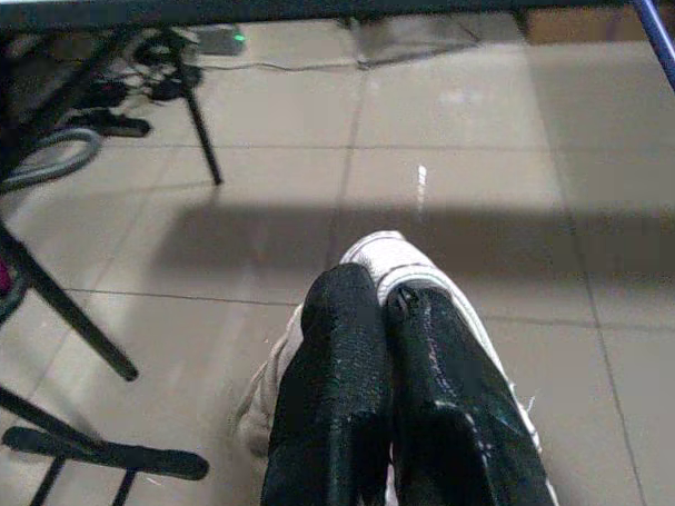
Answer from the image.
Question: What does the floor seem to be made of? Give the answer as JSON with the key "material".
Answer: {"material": "tile"}

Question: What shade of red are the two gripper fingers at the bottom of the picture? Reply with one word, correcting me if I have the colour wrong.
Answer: Black

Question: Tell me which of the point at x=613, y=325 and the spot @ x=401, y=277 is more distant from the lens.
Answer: The point at x=613, y=325

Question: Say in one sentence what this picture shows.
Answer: Two black gripper fingers reach over a white shoe on a pale tiled floor, with dark metal legs and some cables off to the left.

